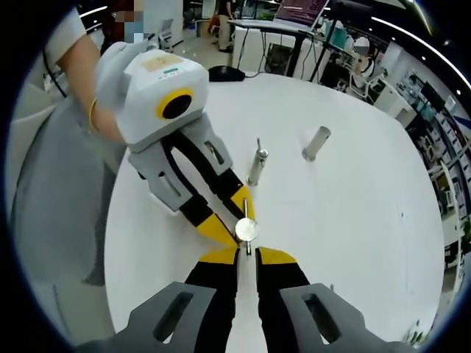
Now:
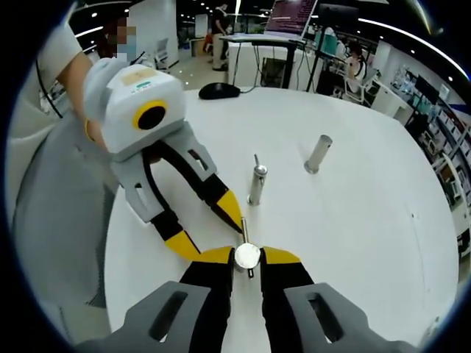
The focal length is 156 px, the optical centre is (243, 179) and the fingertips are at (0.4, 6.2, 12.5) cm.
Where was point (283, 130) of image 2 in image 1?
[285, 117]
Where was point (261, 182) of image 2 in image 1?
[262, 164]
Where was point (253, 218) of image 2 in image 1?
[251, 197]
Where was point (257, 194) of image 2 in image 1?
[257, 175]
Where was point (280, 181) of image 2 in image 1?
[278, 165]
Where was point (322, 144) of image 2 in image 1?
[321, 135]
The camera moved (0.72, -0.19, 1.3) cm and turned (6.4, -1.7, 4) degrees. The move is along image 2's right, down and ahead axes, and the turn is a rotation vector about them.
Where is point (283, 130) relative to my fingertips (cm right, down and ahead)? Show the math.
In image 1: (285, 117)
Lens distortion: small
Without the rotation = (285, 117) rotated by (-6.4, 1.7, -4) degrees = (285, 133)
Disparity in y = 133 - 130 = 3 px, too small to triangulate
Depth ≈ 29.8 cm
Right of the camera ≈ 8.2 cm
Down from the camera ≈ -9.9 cm
From the fingertips = (right, down, depth) - fingertips = (8.2, -9.9, 29.8) - (0.4, 6.2, 12.5) = (7.8, -16.1, 17.3) cm
Between the fingers? no
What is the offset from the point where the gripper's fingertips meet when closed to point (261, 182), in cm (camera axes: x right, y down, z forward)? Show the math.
In image 1: (262, 164)
Lens distortion: small
Without the rotation = (262, 164) rotated by (-6.4, 1.7, -4) degrees = (266, 180)
Disparity in x = 266 - 261 = 5 px, too small to triangulate
Depth ≈ 15.8 cm
Right of the camera = (x - centre x) × depth / focal length = (261 - 243) × 15.8 / 156 = 1.8 cm
Down from the camera = (y - centre y) × depth / focal length = (182 - 179) × 15.8 / 156 = 0.3 cm
From the fingertips = (right, down, depth) - fingertips = (1.8, 0.3, 15.8) - (0.4, 6.2, 12.5) = (1.4, -5.9, 3.3) cm
Between the fingers? no
